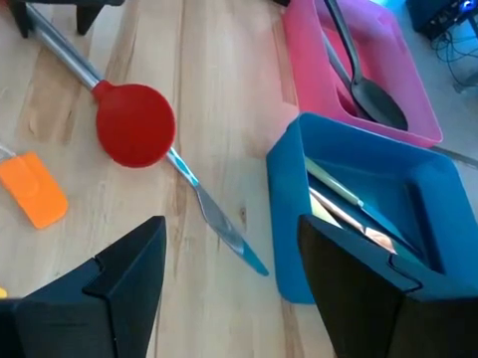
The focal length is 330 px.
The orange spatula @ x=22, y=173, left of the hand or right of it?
Left.
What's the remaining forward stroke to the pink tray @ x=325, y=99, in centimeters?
About 30.2 centimeters.
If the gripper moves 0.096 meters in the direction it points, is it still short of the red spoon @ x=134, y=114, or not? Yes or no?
Yes.
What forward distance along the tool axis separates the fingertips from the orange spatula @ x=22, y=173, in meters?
About 0.138 meters.
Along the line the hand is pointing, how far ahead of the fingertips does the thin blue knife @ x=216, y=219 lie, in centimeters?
About 18.3 centimeters.
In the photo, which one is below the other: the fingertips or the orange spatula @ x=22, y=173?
The fingertips.
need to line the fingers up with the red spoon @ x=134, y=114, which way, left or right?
Left.
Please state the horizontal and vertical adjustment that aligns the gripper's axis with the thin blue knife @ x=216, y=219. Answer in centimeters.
Left: 0.3 centimeters, then down: 9.3 centimeters.
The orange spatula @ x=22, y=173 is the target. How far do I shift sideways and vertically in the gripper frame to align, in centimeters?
Left: 15.4 centimeters, then down: 3.0 centimeters.
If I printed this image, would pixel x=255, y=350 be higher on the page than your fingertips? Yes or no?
No.
